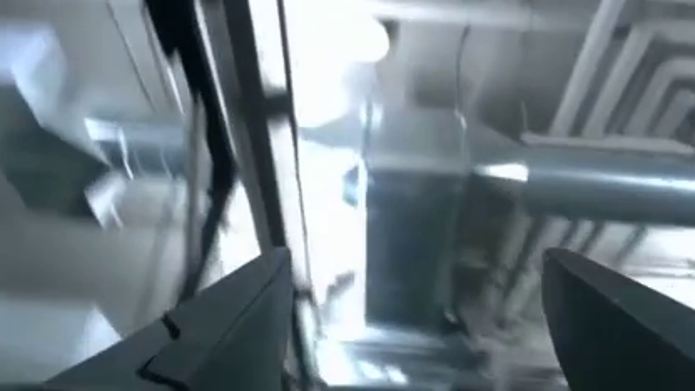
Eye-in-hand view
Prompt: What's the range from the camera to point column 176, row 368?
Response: Depth: 6.2 cm.

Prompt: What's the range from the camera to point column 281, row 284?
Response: Depth: 9.3 cm.

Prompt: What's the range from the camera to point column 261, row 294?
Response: Depth: 8.4 cm.

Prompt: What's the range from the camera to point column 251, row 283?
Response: Depth: 8.7 cm.

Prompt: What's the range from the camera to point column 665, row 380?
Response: Depth: 6.9 cm.

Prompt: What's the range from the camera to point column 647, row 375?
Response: Depth: 7.2 cm.

